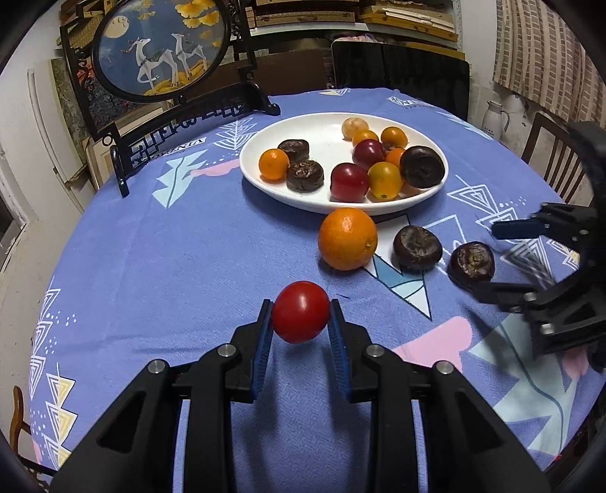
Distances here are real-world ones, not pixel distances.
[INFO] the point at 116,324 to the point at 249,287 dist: 14.0 cm.
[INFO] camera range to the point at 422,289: 16.1 cm.
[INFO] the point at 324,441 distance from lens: 10.1 cm.
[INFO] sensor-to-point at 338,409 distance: 11.4 cm.
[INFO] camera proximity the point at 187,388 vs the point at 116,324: The point at 187,388.
